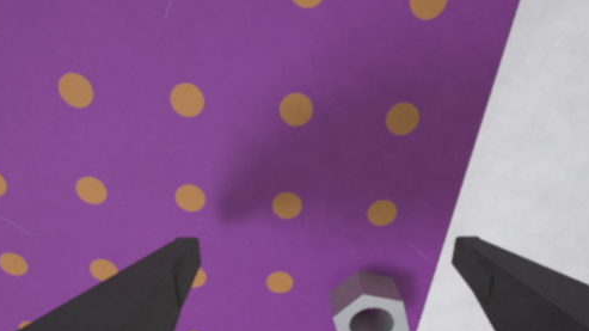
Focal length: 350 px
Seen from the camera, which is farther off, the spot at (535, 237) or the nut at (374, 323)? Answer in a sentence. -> The more distant is the spot at (535, 237).
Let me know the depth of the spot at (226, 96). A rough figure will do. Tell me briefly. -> Roughly 11 centimetres.
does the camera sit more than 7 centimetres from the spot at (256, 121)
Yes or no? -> Yes.
